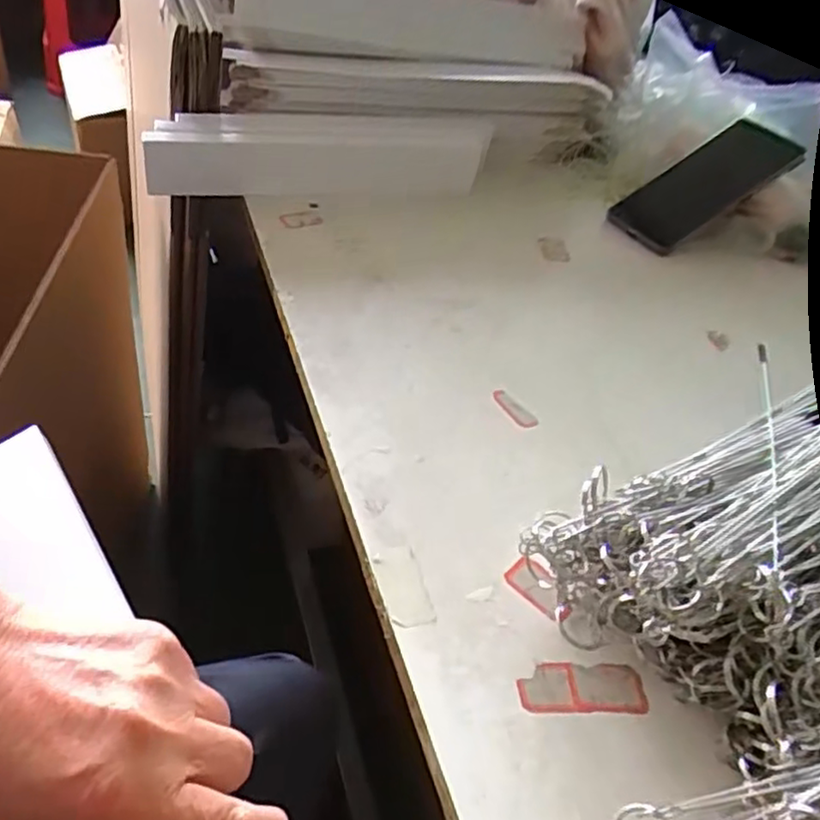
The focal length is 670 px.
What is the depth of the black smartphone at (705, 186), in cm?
61.0
